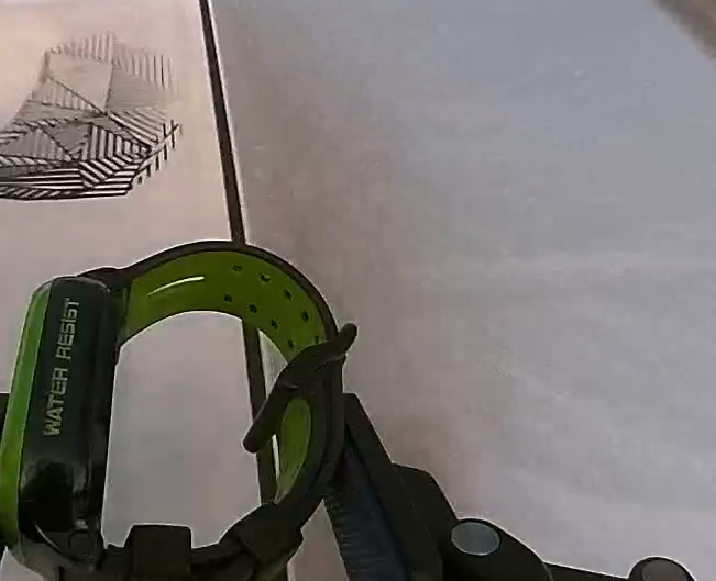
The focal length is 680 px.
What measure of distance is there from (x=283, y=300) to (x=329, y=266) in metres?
0.106

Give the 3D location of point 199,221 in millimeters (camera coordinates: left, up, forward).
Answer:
(55, 24, 233)

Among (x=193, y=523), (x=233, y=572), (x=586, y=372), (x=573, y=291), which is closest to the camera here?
(x=233, y=572)

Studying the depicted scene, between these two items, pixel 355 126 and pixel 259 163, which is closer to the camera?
pixel 259 163

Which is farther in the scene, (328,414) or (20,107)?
(20,107)

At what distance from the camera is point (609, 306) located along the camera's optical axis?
24.6 centimetres

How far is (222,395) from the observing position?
7.55 inches

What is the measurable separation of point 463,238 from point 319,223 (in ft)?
0.180

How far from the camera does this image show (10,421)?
0.081m

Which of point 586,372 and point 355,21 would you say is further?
point 355,21

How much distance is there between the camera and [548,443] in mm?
204

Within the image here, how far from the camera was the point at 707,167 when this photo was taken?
0.318m

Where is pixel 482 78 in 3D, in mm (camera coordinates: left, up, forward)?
(-68, 105, 334)

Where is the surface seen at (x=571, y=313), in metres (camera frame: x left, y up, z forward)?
(-0.079, -0.009, 0.240)

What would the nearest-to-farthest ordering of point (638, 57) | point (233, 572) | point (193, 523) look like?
point (233, 572) < point (193, 523) < point (638, 57)

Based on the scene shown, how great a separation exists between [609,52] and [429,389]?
0.922 feet

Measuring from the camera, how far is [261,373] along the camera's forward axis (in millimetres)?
199

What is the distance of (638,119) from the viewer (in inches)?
13.24

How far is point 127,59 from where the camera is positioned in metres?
0.293

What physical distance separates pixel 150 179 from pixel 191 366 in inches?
3.33

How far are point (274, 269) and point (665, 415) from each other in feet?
0.536

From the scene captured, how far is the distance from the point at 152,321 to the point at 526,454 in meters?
0.127

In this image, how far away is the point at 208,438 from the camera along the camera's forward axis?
0.182 metres
